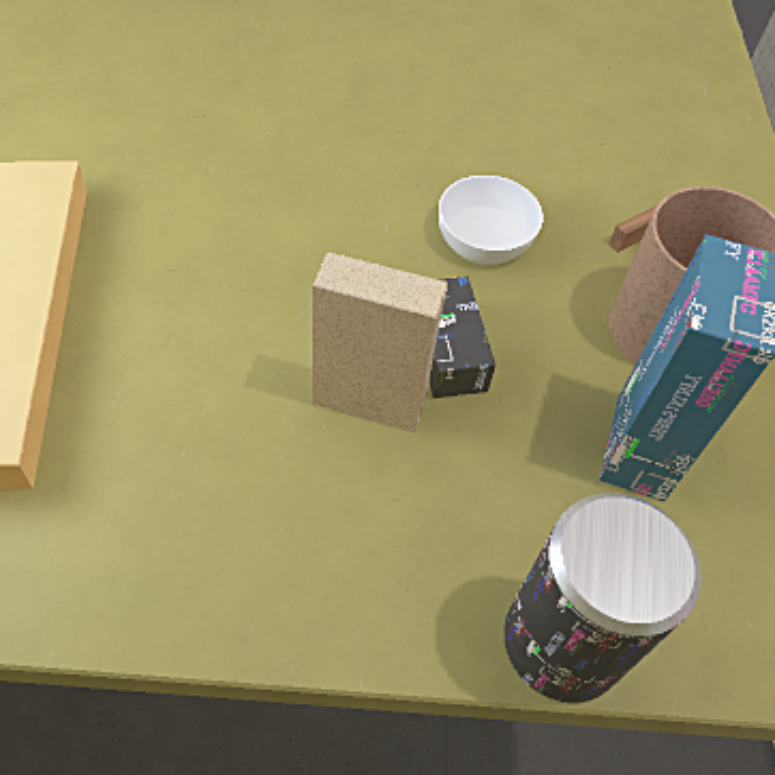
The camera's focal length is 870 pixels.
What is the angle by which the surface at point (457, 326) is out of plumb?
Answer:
about 90°
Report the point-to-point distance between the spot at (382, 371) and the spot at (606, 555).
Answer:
about 7.0 in
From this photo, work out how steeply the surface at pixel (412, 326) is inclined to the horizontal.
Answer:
about 90°
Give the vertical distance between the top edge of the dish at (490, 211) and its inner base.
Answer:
about 0.9 in
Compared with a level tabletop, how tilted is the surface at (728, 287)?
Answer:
about 0°
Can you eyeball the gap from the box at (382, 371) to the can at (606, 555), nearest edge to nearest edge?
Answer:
about 4.7 in
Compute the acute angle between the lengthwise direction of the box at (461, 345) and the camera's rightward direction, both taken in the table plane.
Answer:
about 79°
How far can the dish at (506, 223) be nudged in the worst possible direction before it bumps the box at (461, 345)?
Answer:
about 1.3 in
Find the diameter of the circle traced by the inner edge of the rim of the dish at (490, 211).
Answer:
about 2.9 in
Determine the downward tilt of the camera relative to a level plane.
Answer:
about 57°
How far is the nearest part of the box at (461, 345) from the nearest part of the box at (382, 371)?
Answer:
about 0.2 in
